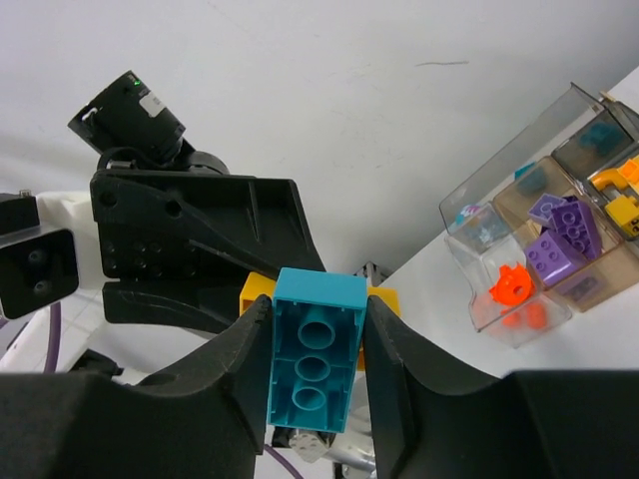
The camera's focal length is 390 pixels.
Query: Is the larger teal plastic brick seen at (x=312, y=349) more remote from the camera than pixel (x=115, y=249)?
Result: no
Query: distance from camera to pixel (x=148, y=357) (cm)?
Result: Depth: 97.9 centimeters.
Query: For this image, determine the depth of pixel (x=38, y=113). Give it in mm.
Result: Close to 645 millimeters.
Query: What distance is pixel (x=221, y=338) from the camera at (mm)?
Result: Close to 98 millimeters.
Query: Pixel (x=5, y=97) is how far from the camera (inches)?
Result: Its depth is about 24.9 inches.
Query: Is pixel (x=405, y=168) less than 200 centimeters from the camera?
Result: yes
